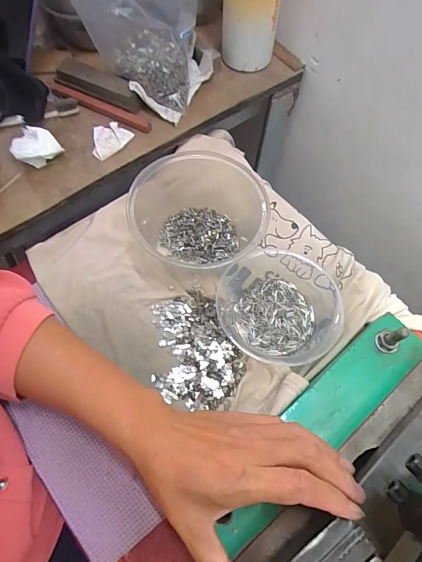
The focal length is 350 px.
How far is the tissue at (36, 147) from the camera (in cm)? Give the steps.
Edge pixels: (24, 126), (51, 159)
True size ≈ 5.1 cm
Size in pixels = √((51 - 24)² + (159 - 126)²) = 43 px
Distance = focal length × true size / size in pixels = 350 × 5.1 / 43 = 41.5 cm
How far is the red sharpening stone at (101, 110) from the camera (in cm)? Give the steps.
Edge pixels: (50, 87), (151, 128)
True size ≈ 14.1 cm
Size in pixels = √((151 - 50)² + (128 - 87)²) = 109 px
Distance = focal length × true size / size in pixels = 350 × 14.1 / 109 = 45.3 cm
